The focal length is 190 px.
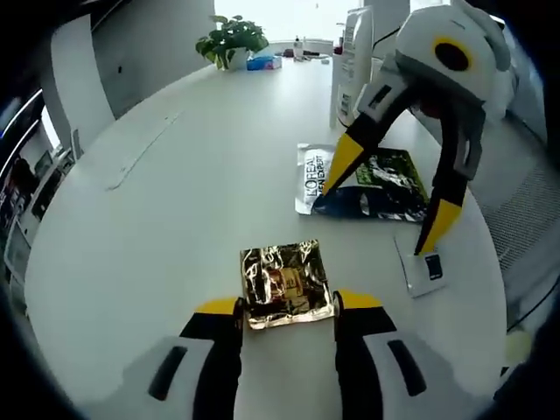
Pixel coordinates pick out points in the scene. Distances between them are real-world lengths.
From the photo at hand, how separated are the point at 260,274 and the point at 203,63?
2689mm

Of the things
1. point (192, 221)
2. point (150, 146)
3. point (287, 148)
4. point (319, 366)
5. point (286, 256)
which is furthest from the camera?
point (150, 146)

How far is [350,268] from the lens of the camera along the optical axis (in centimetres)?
13.3

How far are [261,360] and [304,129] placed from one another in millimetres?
285

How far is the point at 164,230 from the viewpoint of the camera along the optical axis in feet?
0.527

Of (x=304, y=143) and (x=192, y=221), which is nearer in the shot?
(x=192, y=221)

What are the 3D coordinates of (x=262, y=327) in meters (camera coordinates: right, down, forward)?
(-0.014, 0.080, 0.107)

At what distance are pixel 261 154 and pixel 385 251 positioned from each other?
0.178 m

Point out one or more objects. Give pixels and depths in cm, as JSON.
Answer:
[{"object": "small white packet", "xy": [424, 267], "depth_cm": 12.5}, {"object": "dark sachet", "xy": [373, 184], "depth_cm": 18.0}]

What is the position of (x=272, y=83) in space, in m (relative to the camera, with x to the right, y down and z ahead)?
(-0.034, -0.374, 0.456)

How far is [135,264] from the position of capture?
0.446 feet

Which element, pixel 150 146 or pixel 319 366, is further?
pixel 150 146

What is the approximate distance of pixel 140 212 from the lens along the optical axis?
0.582 feet

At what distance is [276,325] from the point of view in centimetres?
10.8

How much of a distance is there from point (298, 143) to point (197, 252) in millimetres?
183

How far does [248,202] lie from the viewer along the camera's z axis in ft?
0.583

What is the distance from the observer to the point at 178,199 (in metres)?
0.186

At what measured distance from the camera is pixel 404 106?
103 mm
